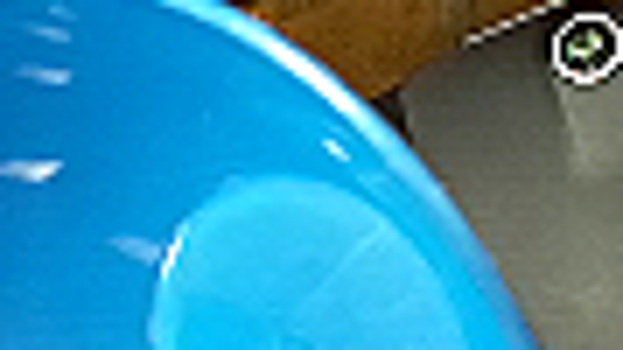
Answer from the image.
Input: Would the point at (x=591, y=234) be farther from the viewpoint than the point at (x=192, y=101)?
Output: yes
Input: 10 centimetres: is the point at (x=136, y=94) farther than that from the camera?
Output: yes
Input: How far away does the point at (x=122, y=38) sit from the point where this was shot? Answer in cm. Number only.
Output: 15.1
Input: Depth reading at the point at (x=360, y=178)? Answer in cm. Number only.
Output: 16.3
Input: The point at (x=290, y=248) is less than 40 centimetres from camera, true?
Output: yes
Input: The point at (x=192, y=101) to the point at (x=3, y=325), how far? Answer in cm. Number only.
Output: 8.6
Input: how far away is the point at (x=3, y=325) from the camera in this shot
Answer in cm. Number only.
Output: 19.2
